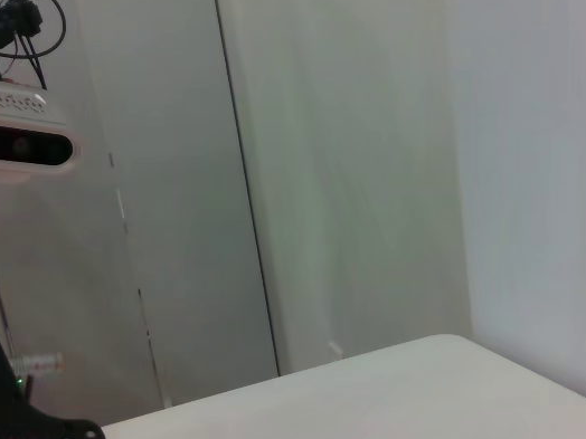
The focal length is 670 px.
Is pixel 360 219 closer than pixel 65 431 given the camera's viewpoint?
No

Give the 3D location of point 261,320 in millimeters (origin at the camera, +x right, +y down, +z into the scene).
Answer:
(-103, 325, 2185)

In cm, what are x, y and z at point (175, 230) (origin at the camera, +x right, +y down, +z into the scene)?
(-36.2, 3.5, 210.1)

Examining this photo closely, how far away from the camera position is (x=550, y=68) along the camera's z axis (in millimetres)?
595

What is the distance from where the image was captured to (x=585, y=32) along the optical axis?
55.0 cm

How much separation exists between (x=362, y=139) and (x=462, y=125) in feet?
1.79

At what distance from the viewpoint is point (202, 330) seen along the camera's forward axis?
2.16 meters

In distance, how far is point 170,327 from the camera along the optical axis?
2.14 meters

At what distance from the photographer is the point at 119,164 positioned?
2052 mm

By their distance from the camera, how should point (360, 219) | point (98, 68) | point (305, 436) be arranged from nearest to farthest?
point (305, 436) → point (360, 219) → point (98, 68)

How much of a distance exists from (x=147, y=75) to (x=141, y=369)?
902mm

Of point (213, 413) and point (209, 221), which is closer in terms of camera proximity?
point (213, 413)

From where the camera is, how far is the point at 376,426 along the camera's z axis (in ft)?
2.07

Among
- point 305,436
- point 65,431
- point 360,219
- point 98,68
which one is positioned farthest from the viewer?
point 98,68

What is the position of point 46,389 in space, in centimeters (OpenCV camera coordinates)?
(-74.9, 51.9, 211.3)

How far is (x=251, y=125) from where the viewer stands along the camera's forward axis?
1.96 m

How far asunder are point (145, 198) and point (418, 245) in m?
1.14

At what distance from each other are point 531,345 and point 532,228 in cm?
12.9

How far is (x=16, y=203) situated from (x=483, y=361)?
164.6cm

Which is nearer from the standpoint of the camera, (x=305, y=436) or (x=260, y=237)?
(x=305, y=436)

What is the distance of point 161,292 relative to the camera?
2.12 metres

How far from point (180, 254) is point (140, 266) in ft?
0.41

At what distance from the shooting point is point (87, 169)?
80.29 inches
